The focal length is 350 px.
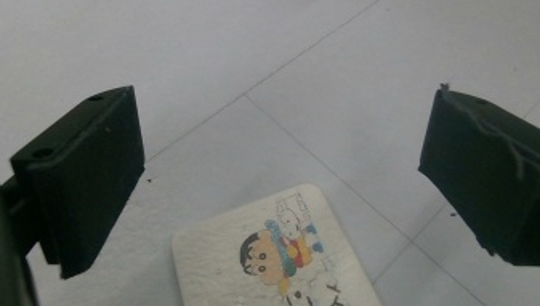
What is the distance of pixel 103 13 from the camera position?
20.1 cm

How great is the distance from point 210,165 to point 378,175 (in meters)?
0.068

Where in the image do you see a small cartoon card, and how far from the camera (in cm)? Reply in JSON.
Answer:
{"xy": [281, 273], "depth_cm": 11.8}

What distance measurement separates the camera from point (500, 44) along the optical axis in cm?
17.0

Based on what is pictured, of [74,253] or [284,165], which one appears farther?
[284,165]

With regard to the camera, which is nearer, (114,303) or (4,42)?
(114,303)

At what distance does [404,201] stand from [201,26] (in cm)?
13.8

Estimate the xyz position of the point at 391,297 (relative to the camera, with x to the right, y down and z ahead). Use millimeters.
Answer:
(40, 47, 117)

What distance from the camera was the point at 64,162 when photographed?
6.7 centimetres

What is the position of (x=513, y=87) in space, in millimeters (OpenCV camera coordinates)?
(109, -30, 157)

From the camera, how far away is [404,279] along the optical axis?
0.392 ft

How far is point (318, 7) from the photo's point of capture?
7.57 inches

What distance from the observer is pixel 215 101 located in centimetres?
16.2

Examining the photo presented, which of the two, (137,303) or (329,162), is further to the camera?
(329,162)

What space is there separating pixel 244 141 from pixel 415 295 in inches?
3.35

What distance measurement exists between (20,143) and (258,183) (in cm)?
11.2

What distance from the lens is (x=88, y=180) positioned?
0.076 m

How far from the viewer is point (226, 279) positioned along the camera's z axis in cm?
11.7
